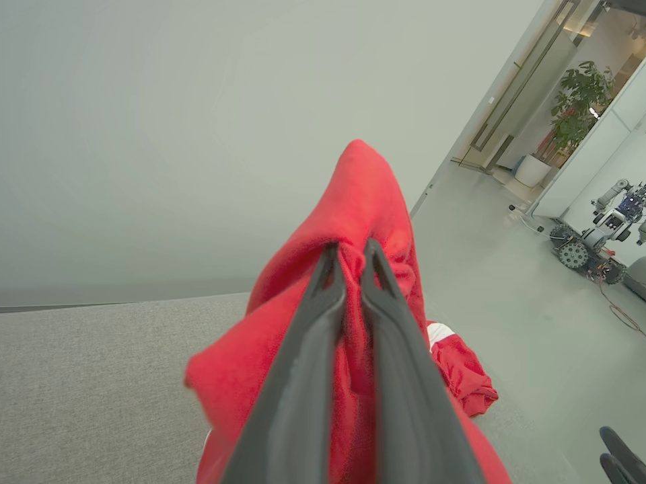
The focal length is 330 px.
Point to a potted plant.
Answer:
[577, 93]

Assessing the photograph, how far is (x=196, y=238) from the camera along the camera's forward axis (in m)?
0.665

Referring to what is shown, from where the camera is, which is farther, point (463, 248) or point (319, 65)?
point (463, 248)

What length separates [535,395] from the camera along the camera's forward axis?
1.274 meters

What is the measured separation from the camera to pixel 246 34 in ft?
1.510

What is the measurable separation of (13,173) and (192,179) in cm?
24.0

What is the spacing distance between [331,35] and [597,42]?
4200 mm

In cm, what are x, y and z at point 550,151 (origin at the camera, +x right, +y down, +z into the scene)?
(261.7, -104.3, 359.1)

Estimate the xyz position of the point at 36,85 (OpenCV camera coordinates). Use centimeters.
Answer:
(-36.0, -19.6, 40.9)

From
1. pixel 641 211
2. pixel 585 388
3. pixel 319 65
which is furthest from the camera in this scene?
pixel 641 211

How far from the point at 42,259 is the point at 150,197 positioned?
0.209m

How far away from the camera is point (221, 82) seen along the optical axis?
1.611 ft

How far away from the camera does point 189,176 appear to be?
572mm

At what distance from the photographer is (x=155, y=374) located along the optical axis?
0.324 m

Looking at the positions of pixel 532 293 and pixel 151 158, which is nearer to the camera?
pixel 151 158

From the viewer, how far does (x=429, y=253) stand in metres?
1.861

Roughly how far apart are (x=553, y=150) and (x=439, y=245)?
2.707 m

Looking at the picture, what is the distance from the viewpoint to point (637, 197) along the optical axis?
7.783ft
